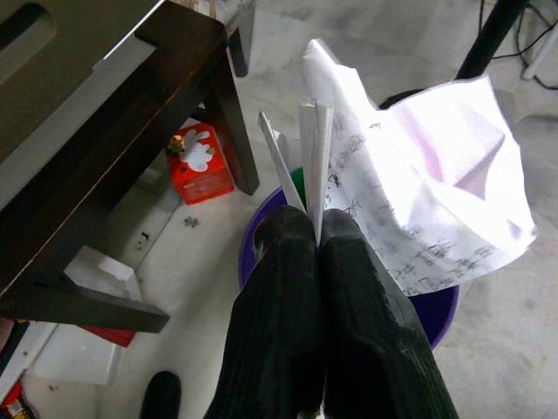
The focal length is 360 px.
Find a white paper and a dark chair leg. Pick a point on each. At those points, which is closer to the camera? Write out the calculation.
White paper: pixel (454, 140), depth ≈ 12.3 cm
Dark chair leg: pixel (221, 102), depth ≈ 51.1 cm
Depths: 12.3 < 51.1
Closer to the camera: white paper
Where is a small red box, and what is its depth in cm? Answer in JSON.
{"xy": [200, 176], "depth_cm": 72.2}
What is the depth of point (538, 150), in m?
0.821
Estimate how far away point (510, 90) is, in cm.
86.9
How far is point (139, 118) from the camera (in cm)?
37.6
